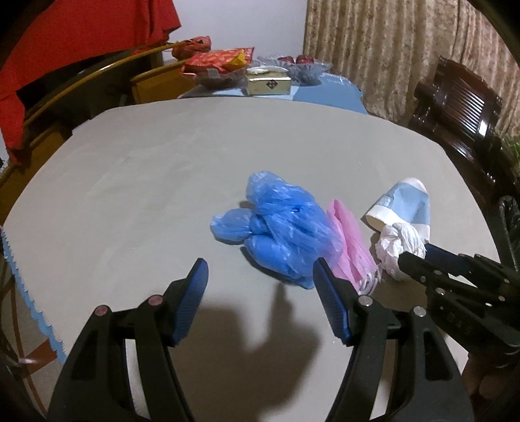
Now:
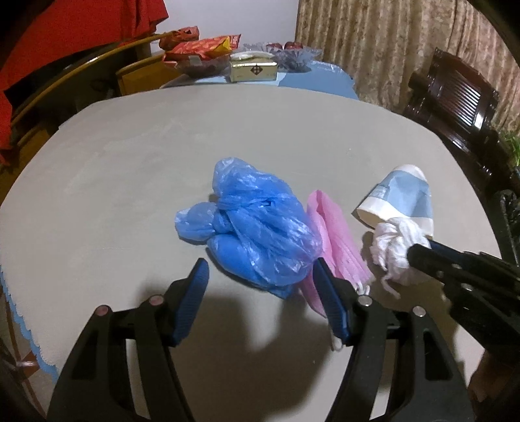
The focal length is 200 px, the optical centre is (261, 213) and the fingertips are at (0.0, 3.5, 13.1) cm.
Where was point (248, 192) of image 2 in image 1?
[282, 200]
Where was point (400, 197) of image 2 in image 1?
[403, 206]
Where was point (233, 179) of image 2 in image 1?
[269, 189]
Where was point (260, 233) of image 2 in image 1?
[292, 233]
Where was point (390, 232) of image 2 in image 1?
[393, 235]
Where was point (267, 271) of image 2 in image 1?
[296, 264]
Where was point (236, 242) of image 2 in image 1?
[271, 241]
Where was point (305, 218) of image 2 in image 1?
[328, 222]
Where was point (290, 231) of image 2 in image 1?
[316, 232]
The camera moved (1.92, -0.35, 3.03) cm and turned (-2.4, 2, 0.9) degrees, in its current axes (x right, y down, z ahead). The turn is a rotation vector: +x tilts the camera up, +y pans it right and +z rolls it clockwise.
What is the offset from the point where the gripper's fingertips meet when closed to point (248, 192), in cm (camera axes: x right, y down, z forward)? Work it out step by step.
In image 1: (282, 200)
Lens distortion: small
Without the rotation = (282, 200) rotated by (2.4, -2, -0.9) degrees = (275, 191)
Disparity in x = 275 − 248 = 27 px
Pixels from centre = 275 − 261 = 14 px
Depth = (focal length × move right − pixels from centre × move ahead) / disparity = (200 × 1.92 − 14 × 3.03) / 27 = (384 − 42.42) / 27 = 341.58 / 27 = 12.7 cm
Right of the camera = (x − centre x) × depth / focal length = (248 − 261) × 12.7 / 200 = -0.8 cm
Down from the camera = (y − centre y) × depth / focal length = (192 − 213) × 12.7 / 200 = -1.3 cm
From the fingertips = (right, down, depth) − fingertips = (-0.8, -1.3, 12.7) − (0.0, 3.5, 13.1) = (-0.8, -4.8, -0.4) cm
Between the fingers? no
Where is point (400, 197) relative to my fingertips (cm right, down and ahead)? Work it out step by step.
In image 1: (403, 206)
Lens distortion: too large to triangulate
Depth ≈ 16.5 cm
Right of the camera ≈ 14.0 cm
Down from the camera ≈ -1.6 cm
From the fingertips = (right, down, depth) − fingertips = (14.0, -1.6, 16.5) − (0.0, 3.5, 13.1) = (14.0, -5.1, 3.4) cm
Between the fingers? no
